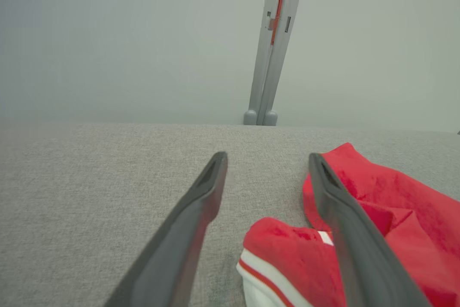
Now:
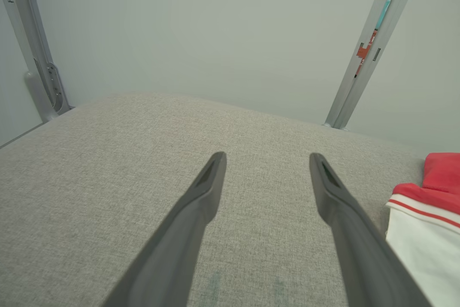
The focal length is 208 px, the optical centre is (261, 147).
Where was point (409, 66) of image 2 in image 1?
[324, 33]
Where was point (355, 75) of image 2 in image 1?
[269, 49]
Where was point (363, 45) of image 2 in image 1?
[271, 15]
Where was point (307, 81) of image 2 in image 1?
[216, 64]
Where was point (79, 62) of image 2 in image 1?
out of view
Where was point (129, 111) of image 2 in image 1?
out of view
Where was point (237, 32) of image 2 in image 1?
[106, 11]
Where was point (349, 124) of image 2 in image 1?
[275, 106]
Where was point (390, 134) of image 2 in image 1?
[318, 109]
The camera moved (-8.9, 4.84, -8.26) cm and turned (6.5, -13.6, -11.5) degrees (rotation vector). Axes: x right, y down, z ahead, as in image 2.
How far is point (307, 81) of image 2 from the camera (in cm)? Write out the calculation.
In image 1: (216, 64)
Lens distortion: small
Without the rotation = (216, 64) rotated by (-6.5, 13.6, 11.5) degrees = (281, 89)
Disparity in x = 281 - 307 = -26 px
Pixels from centre = 281 - 261 = 20 px
Depth = (focal length * move right - pixels from centre * move ahead) / disparity = (208 * (-8.9) - 20 * (-8.26)) / (-26) = (-1851.2 - (-165.2)) / (-26) = -1686 / (-26) = 64.8 cm
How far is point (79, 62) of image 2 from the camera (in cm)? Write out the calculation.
In image 1: out of view, so can't triangulate
Estimated depth: about 67.7 cm
